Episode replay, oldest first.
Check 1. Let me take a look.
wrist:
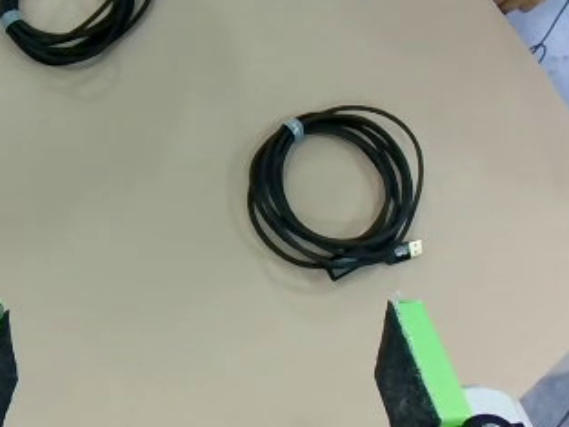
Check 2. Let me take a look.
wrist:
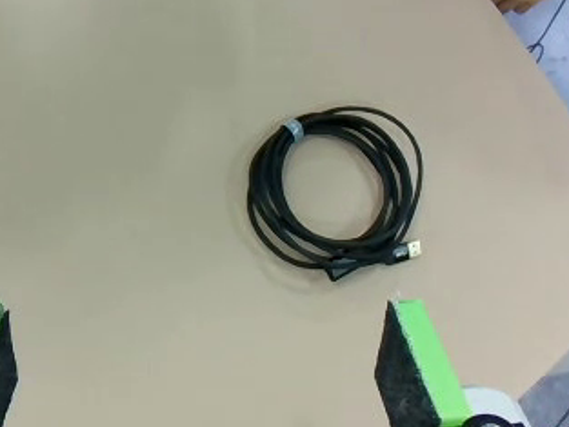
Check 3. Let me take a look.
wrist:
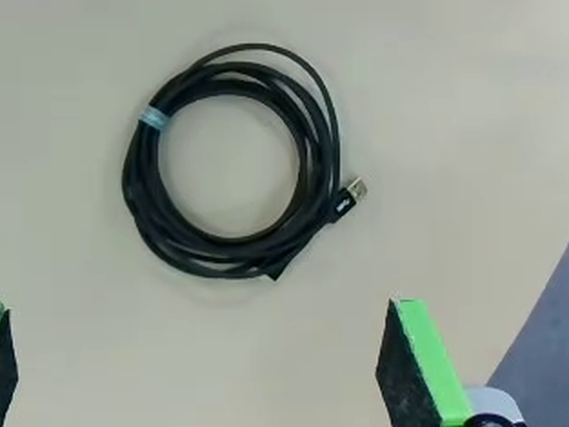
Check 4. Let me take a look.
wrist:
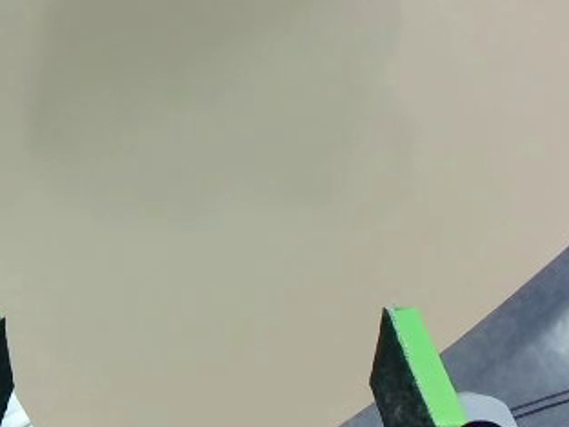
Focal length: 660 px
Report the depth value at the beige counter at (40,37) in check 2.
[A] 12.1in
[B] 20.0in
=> B
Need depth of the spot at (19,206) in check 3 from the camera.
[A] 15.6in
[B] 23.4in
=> A
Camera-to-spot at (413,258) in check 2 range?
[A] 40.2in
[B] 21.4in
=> B
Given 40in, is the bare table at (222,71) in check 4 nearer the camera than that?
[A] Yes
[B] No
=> A
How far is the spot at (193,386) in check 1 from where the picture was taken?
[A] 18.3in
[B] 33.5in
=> A
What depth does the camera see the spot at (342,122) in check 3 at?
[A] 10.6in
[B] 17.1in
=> B
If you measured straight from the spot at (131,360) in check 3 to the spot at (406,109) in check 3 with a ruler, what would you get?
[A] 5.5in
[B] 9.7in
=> B
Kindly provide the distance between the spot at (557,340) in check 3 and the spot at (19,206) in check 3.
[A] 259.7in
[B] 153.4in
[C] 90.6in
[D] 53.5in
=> D
